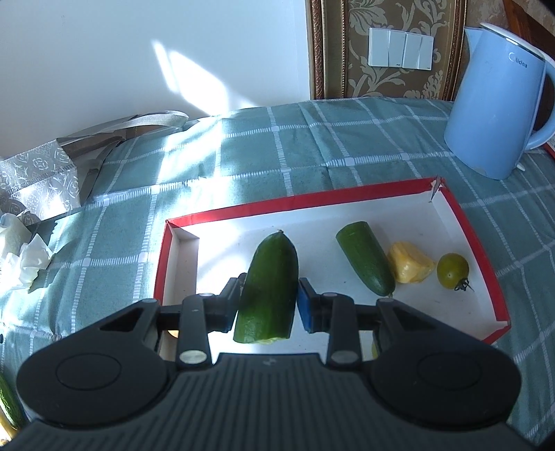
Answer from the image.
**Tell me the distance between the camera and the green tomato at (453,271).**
approximately 18.9cm

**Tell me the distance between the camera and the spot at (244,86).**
approximately 55.1cm

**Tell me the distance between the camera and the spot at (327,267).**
approximately 23.8cm

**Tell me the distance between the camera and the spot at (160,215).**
approximately 30.6cm

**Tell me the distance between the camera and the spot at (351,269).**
approximately 23.4cm

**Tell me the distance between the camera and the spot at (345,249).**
approximately 22.8cm

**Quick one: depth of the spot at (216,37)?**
approximately 44.5cm

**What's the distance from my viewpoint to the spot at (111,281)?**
approximately 25.3cm

